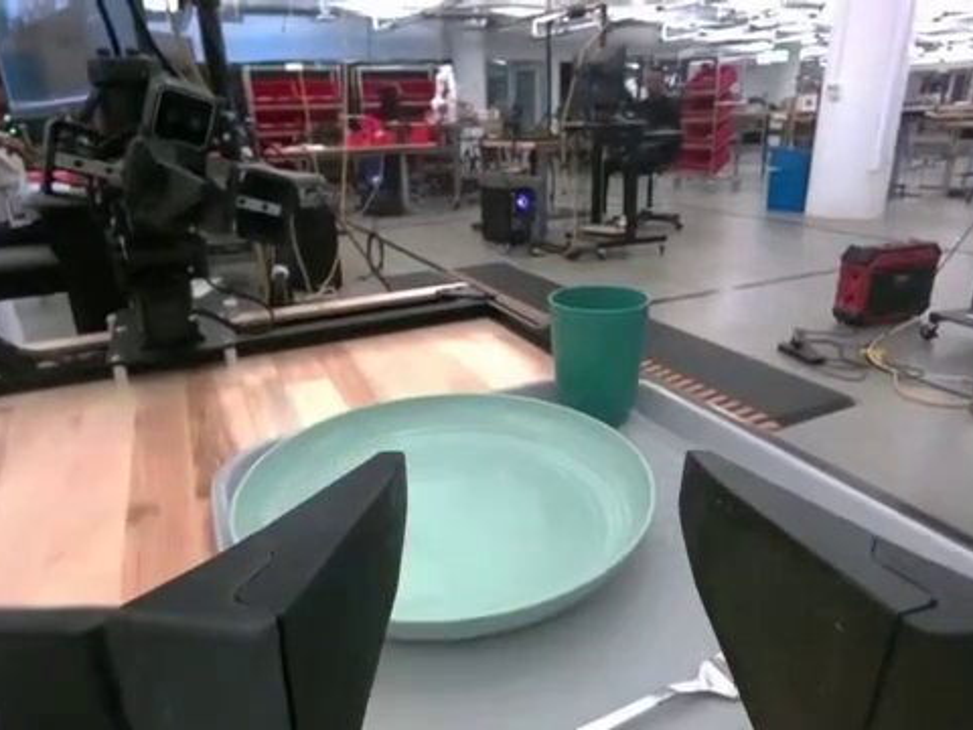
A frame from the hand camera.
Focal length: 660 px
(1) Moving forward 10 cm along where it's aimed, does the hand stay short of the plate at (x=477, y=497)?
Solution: yes
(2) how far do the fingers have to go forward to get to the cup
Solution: 37.9 cm.
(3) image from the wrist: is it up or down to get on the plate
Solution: In the picture, down.
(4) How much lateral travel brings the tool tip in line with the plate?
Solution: Estimate: 1.7 cm to the left.
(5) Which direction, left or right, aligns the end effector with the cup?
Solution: Right for the cup.
